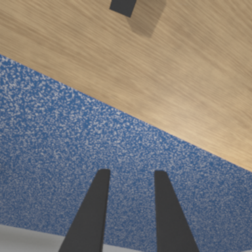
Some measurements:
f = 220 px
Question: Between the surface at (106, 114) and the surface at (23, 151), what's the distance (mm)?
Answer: roughly 957 mm

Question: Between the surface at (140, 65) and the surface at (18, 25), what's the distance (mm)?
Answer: roughly 245 mm

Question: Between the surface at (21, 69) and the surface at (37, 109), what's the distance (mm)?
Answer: roughly 339 mm

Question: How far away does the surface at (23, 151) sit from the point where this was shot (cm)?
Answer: roughly 201 cm

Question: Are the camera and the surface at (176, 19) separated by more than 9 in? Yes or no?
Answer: yes

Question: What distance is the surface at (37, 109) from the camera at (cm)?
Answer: roughly 157 cm

